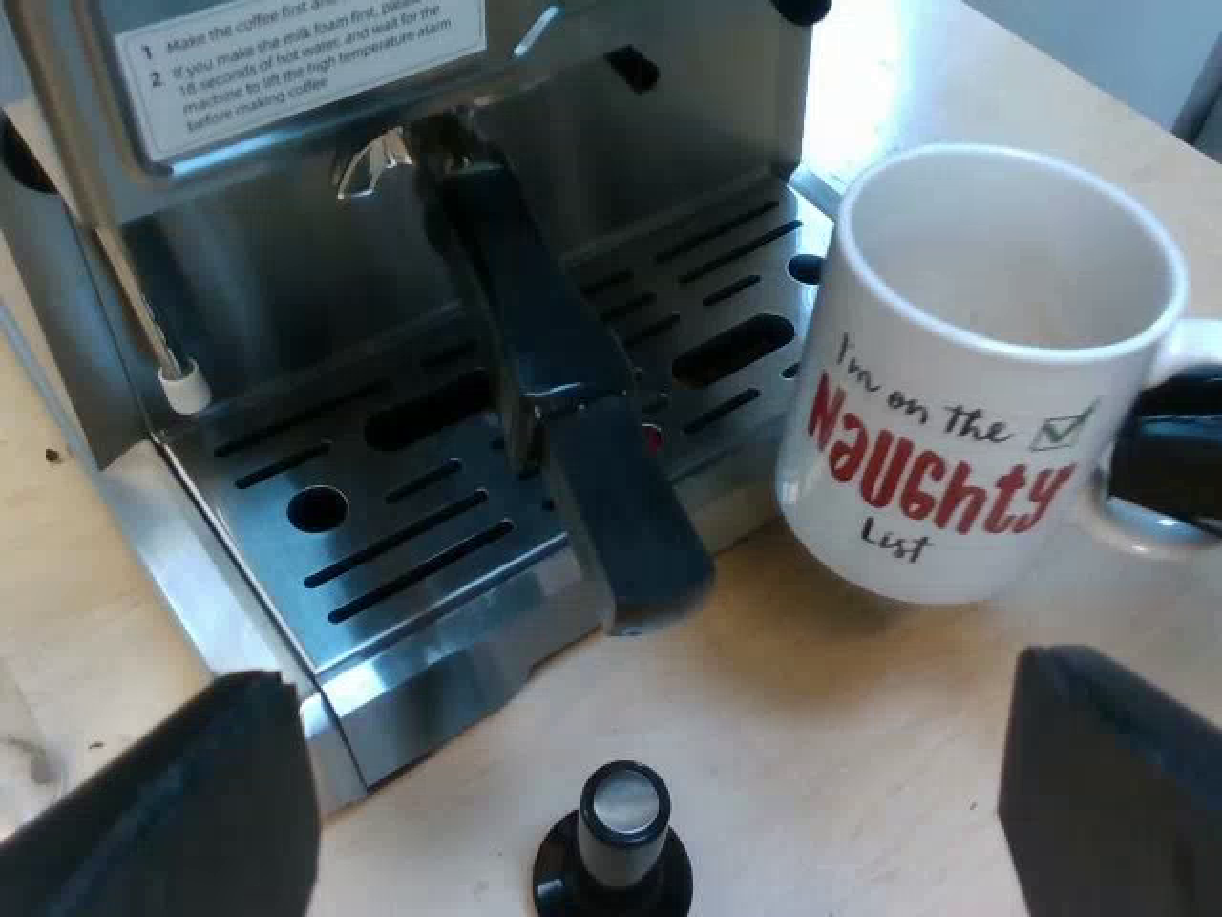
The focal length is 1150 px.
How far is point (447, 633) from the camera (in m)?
0.355
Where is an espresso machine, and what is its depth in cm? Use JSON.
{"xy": [249, 287], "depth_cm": 36.1}
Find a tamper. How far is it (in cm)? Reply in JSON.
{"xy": [615, 841], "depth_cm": 30.5}
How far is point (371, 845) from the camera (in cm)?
36.6
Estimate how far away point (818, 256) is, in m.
0.476
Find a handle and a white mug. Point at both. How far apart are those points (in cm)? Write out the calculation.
Handle: at (1169, 459), depth ≈ 29.7 cm
White mug: at (974, 383), depth ≈ 28.0 cm
Gap across the image ≈ 5.7 cm
Depth gap = 29.7 - 28.0 = 1.7 cm
Total distance = √(gap across the image² + depth gap²) = √(5.7² + 1.7²) = 5.9 cm
